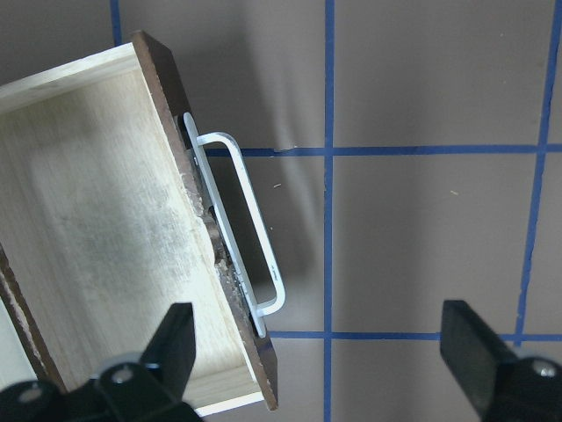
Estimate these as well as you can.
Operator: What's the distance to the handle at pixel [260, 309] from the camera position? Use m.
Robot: 0.363m
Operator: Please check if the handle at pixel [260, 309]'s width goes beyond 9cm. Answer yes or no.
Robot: no
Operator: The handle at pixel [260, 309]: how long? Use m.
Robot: 0.164m
